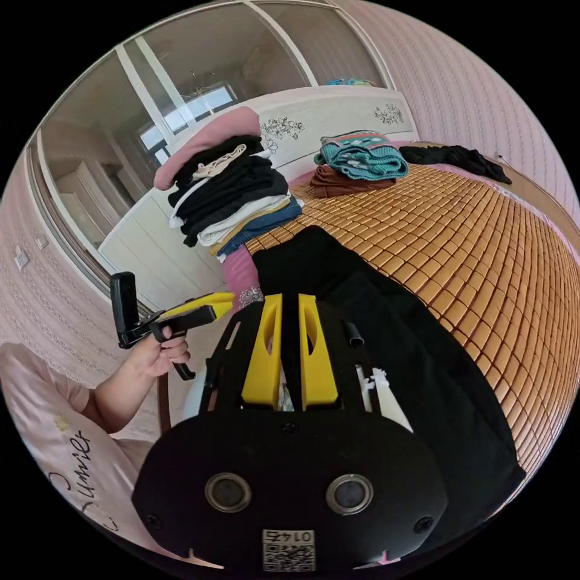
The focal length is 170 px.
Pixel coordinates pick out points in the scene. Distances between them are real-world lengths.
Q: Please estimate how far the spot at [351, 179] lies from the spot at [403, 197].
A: 16.1 cm
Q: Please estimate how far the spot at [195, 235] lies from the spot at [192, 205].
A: 8.8 cm
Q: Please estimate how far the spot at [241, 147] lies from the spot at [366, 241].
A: 39.9 cm
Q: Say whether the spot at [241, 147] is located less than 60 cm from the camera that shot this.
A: yes
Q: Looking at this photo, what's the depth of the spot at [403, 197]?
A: 36.2 cm
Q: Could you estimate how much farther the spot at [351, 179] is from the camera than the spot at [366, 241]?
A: 11.6 cm
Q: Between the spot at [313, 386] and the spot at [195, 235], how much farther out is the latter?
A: 37.3 cm
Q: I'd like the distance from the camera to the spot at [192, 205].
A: 38.2 cm
